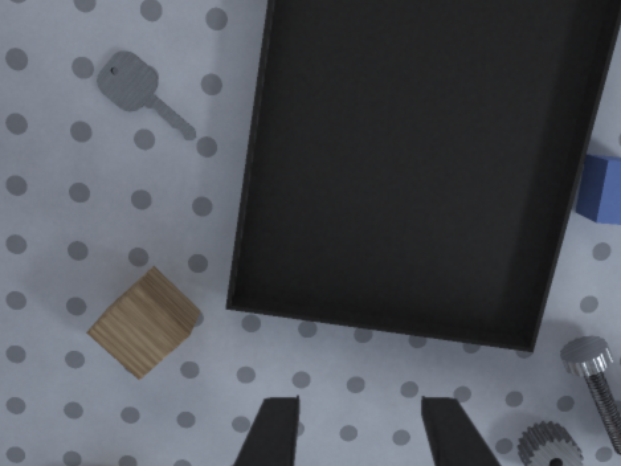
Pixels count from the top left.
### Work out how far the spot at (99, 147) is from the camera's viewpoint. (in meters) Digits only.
0.354

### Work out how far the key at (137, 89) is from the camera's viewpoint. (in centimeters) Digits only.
34.3

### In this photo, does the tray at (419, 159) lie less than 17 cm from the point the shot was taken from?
no

